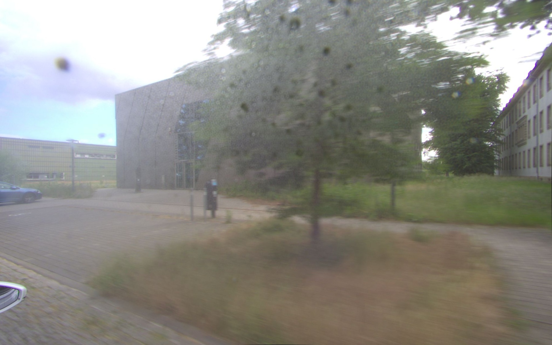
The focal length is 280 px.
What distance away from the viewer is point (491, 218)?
7.74 m

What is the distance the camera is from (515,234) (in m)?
6.59

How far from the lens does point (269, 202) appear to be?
1381 cm

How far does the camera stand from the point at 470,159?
41.7 m

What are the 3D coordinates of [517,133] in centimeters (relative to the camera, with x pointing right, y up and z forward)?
(3608, 633, 4229)

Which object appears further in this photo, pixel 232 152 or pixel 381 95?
pixel 232 152

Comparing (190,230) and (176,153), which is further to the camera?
(176,153)

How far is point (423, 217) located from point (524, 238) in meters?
2.42

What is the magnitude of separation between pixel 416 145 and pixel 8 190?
21872 mm

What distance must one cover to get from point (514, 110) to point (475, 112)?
53.0 meters

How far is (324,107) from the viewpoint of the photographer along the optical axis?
5.12 meters

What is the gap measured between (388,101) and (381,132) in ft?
1.86

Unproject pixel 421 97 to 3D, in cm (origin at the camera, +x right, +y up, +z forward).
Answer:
(180, 96, 352)

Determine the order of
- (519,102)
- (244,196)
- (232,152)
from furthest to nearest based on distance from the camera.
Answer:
1. (519,102)
2. (244,196)
3. (232,152)

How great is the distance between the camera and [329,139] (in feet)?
12.6

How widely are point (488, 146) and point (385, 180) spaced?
45746mm

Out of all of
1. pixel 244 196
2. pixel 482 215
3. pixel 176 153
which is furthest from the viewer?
pixel 176 153

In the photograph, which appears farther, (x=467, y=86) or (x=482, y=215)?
(x=482, y=215)

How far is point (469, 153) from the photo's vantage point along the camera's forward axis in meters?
40.1

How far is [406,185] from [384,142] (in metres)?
0.77

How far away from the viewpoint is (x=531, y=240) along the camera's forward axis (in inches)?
235

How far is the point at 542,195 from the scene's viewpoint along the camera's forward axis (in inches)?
539

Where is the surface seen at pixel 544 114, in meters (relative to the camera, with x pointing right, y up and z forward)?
(27.30, 6.18, 28.70)
